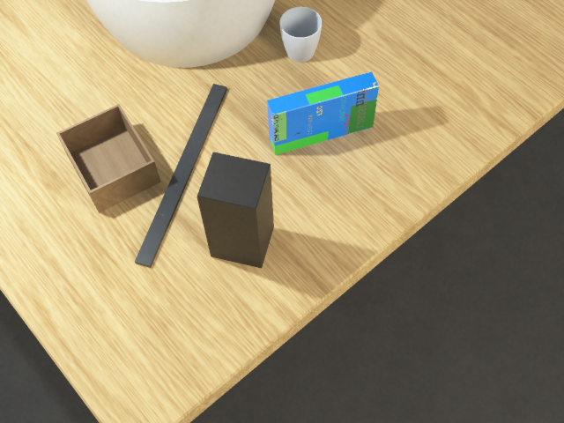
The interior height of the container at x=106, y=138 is 3.7 centimeters.
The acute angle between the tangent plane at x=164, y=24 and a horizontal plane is 86°.
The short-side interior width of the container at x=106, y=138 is 6.5 centimeters.
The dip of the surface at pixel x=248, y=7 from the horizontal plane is 84°.
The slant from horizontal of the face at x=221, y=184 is 0°.
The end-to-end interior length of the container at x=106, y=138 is 7.9 centimeters.
